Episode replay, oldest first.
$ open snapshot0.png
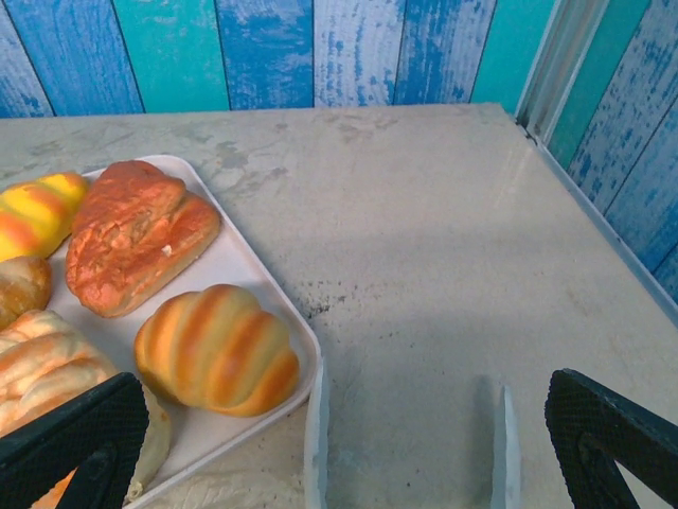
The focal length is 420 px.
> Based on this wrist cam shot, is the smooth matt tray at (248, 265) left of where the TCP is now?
Yes.
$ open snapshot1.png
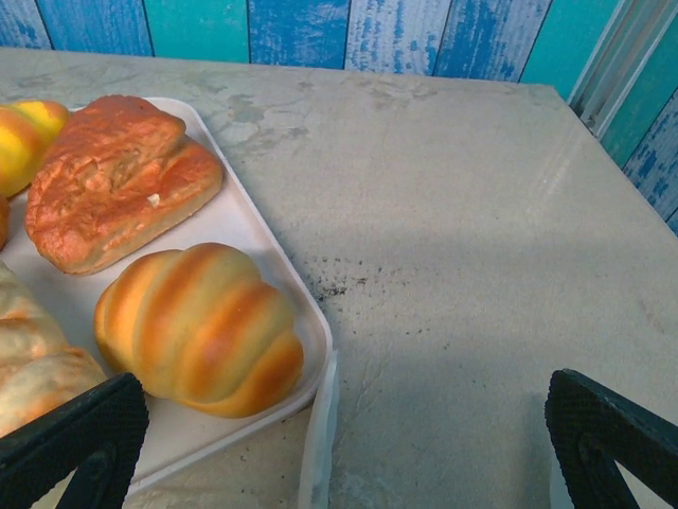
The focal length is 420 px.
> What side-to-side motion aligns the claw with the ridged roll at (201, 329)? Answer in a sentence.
My estimate is 5.2 cm to the left.
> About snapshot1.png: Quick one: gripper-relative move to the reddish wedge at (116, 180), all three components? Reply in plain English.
12.3 cm to the left, 0.4 cm up and 14.3 cm forward, gripper frame.
